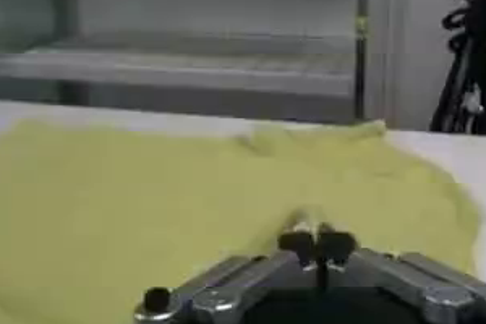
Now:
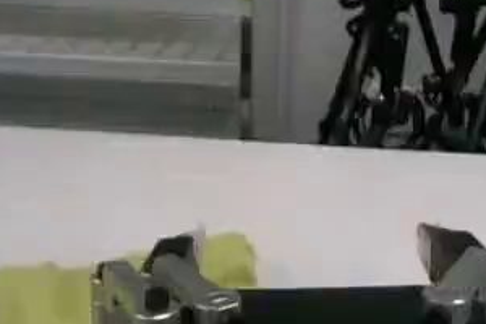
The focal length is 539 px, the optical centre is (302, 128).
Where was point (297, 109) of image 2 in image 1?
[403, 118]
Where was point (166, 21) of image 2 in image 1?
[286, 44]
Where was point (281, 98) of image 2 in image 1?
[386, 114]
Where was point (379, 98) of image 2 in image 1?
[479, 109]
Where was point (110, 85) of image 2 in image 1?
[236, 99]
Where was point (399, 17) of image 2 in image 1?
out of view
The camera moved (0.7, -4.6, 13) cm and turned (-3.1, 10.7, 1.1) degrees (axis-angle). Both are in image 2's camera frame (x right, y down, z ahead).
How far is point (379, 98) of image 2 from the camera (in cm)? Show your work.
Match in image 1: (479, 109)
Lens distortion: small
With the camera's turn undone = (479, 109) rotated by (3.1, -10.7, -1.1) degrees = (373, 79)
Disparity in y = 79 - 98 = -19 px
Pixels from centre = 79 - 128 = -49 px
Depth = (focal length * move down - pixels from centre * move ahead) / disparity = (539 * (-4.6) - (-49) * 13) / (-19) = (-2479.4 - (-637)) / (-19) = -1842.4 / (-19) = 97.0 cm
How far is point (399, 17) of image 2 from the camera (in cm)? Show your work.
Match in image 1: out of view, so can't triangulate
Depth ≈ 92.3 cm
